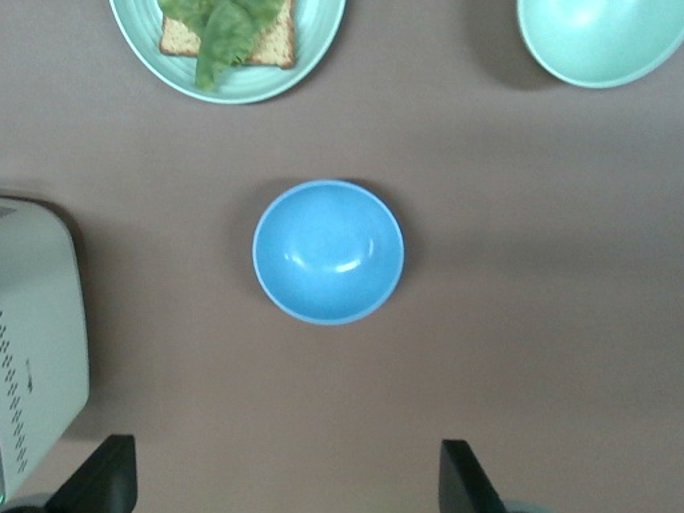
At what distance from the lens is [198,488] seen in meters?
0.617

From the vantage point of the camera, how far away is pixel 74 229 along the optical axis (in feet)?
1.690

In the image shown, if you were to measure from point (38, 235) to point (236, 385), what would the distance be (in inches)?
10.04

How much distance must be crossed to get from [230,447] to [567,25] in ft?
1.801

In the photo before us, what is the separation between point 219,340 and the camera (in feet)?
1.817

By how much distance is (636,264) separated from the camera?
51.9cm

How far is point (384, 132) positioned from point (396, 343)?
0.717 feet

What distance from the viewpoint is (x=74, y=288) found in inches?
19.71

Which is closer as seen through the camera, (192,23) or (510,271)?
(192,23)

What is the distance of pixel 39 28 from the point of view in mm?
456

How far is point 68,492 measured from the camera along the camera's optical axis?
0.113 meters

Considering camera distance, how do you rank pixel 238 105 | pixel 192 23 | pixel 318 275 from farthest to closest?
pixel 318 275 → pixel 238 105 → pixel 192 23

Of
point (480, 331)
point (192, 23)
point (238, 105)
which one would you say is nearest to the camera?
point (192, 23)

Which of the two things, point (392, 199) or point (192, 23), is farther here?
point (392, 199)

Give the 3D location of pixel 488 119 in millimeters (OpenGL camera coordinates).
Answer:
(133, 125, -478)

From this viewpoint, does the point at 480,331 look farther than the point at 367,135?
Yes

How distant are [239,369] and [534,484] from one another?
37.0 centimetres

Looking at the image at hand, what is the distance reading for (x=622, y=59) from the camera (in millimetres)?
434

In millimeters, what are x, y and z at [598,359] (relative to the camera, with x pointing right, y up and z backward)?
(271, -109, -552)

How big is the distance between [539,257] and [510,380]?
5.54 inches

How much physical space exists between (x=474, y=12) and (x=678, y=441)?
1.674 ft

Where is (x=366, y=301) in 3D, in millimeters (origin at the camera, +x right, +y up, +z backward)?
(22, -43, -491)

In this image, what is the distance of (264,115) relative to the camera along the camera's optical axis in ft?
1.573
